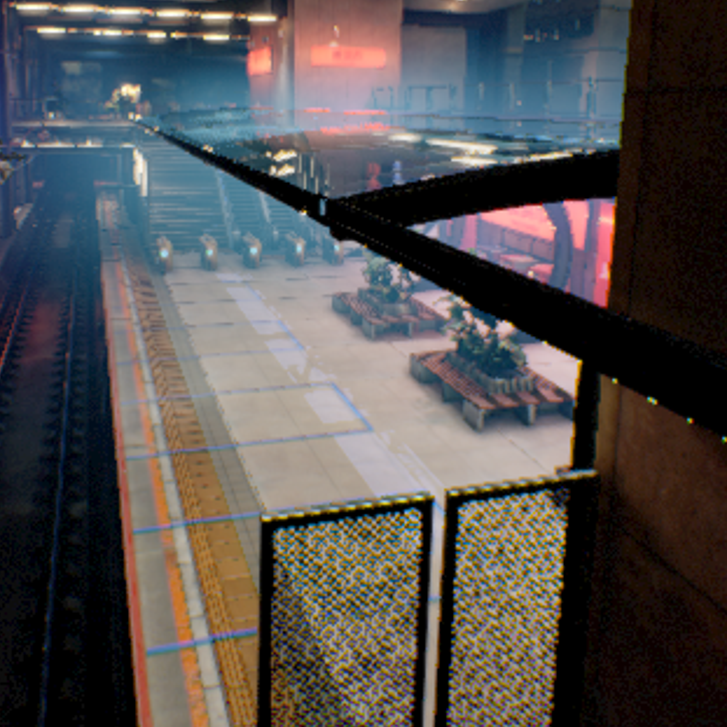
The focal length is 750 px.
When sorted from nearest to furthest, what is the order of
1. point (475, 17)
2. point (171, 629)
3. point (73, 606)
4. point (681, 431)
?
point (681, 431) → point (171, 629) → point (73, 606) → point (475, 17)

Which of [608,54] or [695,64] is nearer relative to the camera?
[695,64]

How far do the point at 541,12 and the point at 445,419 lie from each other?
51.4 metres

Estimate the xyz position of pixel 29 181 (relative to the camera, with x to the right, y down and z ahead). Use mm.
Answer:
(-24305, -13293, 51102)

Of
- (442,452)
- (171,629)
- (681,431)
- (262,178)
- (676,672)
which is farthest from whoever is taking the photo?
(442,452)

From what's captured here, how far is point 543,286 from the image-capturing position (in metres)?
3.37

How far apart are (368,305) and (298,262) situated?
9.18 meters

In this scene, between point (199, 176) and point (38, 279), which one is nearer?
point (38, 279)

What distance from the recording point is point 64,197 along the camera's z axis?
63.7m

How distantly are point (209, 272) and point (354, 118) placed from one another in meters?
14.3

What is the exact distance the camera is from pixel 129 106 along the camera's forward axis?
41.8m

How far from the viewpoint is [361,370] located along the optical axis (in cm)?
2165

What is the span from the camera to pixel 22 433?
1972 centimetres

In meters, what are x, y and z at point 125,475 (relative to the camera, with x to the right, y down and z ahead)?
(-4.85, 2.13, 15.44)

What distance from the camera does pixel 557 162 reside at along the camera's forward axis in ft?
21.2

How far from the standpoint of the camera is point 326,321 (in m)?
26.1

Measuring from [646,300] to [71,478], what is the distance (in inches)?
615

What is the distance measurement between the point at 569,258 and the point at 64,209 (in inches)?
1818

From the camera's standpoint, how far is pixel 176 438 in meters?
17.1

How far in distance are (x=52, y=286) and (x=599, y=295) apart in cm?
2426

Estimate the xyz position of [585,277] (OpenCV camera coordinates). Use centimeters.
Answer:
(720, -304, 2501)

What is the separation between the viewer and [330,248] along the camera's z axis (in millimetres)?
34926
